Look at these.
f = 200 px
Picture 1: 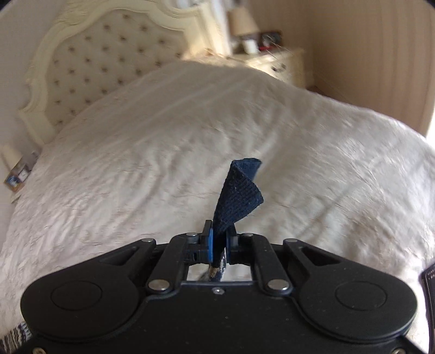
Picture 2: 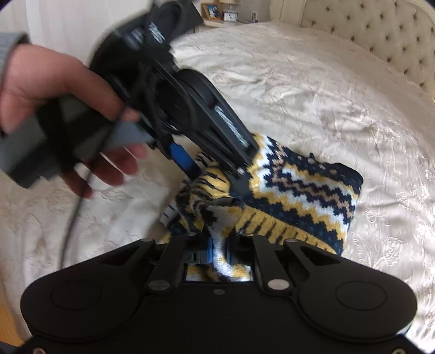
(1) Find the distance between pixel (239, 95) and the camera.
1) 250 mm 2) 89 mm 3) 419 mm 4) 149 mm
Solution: 3) 419 mm
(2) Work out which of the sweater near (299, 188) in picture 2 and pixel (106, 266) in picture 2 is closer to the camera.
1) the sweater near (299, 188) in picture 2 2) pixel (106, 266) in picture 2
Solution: 2) pixel (106, 266) in picture 2
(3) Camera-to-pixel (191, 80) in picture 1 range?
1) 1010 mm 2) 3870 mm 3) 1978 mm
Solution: 1) 1010 mm
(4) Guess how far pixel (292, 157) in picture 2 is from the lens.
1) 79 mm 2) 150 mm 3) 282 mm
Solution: 3) 282 mm
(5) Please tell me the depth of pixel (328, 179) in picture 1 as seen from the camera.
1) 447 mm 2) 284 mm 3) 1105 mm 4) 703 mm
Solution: 2) 284 mm
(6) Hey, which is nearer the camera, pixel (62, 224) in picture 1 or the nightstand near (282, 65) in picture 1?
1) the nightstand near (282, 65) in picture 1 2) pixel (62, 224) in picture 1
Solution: 2) pixel (62, 224) in picture 1
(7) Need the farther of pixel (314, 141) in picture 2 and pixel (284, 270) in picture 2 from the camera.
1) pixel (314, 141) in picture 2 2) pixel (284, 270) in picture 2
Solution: 1) pixel (314, 141) in picture 2
